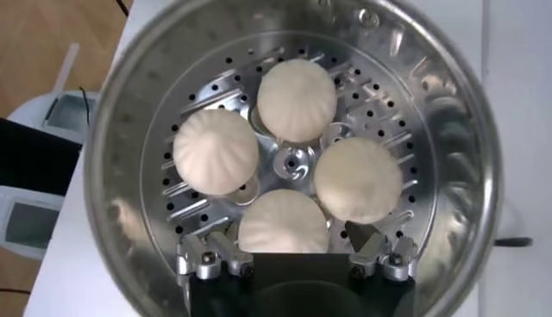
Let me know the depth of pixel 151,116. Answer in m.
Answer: 0.264
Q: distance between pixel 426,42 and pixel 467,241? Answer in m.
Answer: 0.155
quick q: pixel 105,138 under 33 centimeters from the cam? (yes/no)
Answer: yes
